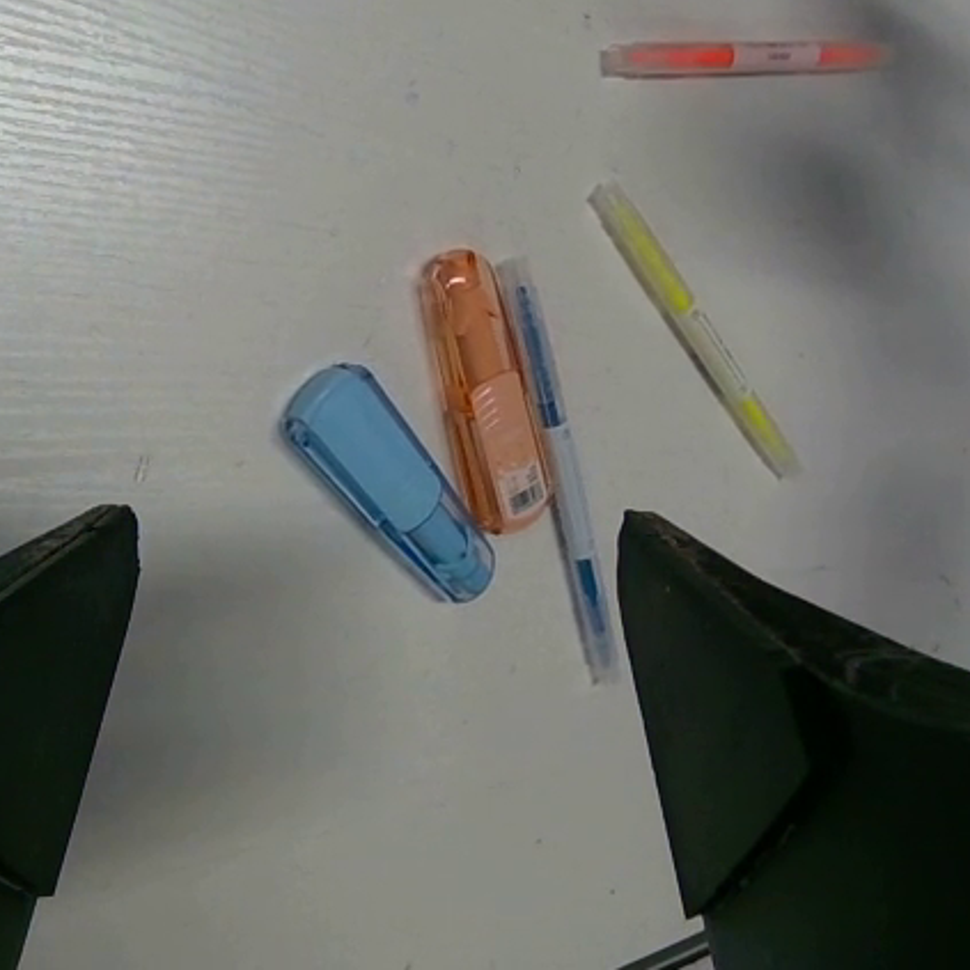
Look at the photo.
For this frame, decide whether the end effector is aligned with the yellow pen at pixel (629, 230) to within 4 centimeters. Answer yes or no. Answer: no
How much left-right adjustment before the fingers are lined up with the pink-orange pen at pixel (647, 58)? (in centimetres) No need to be exact. Answer: right 8
How far does the TCP still need to travel forward to reach the level of the yellow pen at pixel (629, 230)? (in centimetres) No need to be exact. Just the number. Answer: 15
